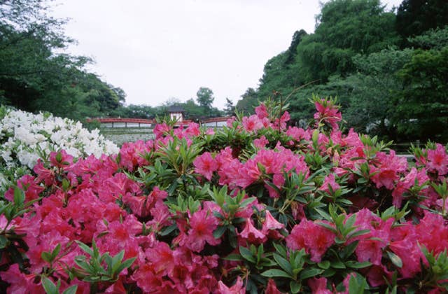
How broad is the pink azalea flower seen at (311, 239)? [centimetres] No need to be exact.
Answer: 8 centimeters
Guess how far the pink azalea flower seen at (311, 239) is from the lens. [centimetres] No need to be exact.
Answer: 68 centimeters
